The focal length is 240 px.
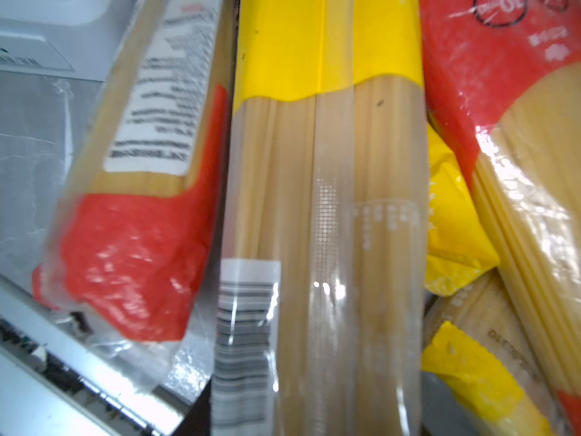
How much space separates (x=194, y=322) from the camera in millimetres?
127

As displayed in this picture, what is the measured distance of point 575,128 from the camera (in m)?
0.092

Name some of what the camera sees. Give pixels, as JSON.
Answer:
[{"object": "spaghetti bags", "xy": [324, 227]}]

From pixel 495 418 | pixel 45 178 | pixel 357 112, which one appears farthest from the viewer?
pixel 45 178

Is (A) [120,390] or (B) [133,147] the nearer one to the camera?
(B) [133,147]

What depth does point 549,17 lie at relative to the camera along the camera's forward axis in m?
0.099

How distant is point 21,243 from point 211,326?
112 mm

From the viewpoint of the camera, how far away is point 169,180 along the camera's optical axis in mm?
89

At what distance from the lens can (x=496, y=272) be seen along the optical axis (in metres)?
0.111

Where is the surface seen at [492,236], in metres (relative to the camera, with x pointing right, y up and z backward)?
(0.086, -0.007, -0.102)

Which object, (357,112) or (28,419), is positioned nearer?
(357,112)

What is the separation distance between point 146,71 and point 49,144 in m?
0.105

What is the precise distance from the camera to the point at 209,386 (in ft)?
0.214

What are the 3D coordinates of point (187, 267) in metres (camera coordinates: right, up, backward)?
(-0.037, -0.016, -0.089)

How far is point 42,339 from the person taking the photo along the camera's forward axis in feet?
0.398

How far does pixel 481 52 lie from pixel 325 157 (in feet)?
0.290

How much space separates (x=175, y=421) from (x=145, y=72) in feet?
0.469

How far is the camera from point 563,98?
0.093 m
